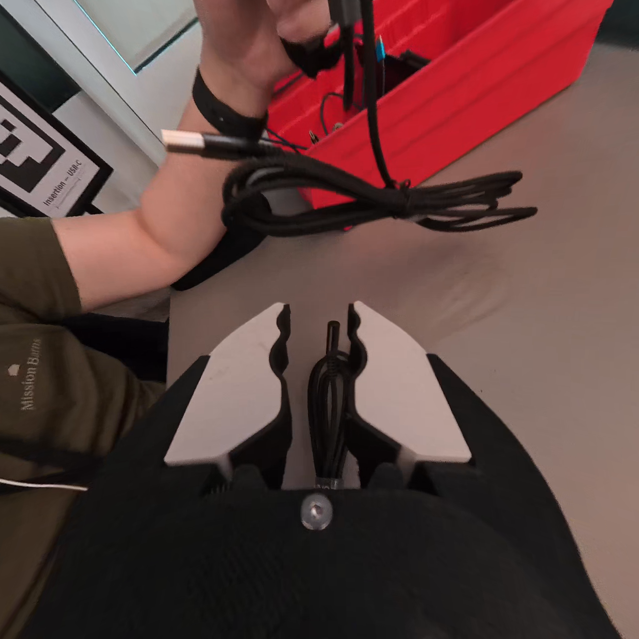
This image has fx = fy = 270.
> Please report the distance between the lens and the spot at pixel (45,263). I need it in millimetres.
That's 287 millimetres.
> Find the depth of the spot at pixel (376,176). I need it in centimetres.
Roughly 26.3 centimetres from the viewpoint.
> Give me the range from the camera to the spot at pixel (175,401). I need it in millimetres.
That's 77 millimetres.
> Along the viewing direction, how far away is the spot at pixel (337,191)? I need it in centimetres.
Its depth is about 11.9 centimetres.
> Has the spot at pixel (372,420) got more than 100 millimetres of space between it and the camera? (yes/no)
no
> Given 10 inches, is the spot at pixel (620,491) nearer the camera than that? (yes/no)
yes
